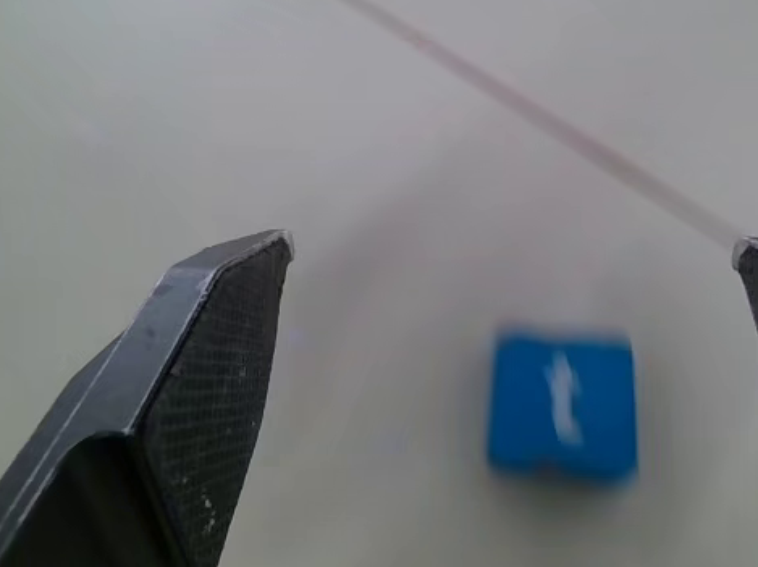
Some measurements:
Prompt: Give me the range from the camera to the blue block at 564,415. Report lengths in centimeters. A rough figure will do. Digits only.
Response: 12

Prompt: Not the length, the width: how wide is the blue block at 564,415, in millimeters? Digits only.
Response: 25

